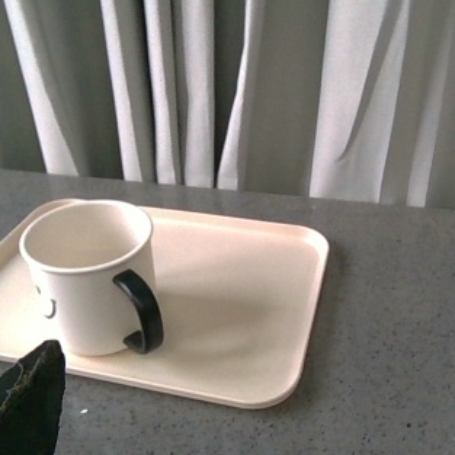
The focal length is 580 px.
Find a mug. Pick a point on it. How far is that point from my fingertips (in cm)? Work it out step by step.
Where the fingertips would meet: at (303, 360), depth ≈ 10.0 cm
Mug: at (87, 253), depth ≈ 45.5 cm
Forward = object depth − fingertip depth = 45.5 − 10.0 = 35.5 cm
Right of the fingertips ≈ -14.1 cm
Down from the fingertips ≈ -0.4 cm
Total distance = √(forward² + right² + down²) = √(35.5² + (-14.1)² + (-0.4)²) = 38.2 cm
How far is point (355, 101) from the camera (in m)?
0.55
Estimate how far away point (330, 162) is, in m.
0.60
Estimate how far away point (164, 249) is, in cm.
55.5
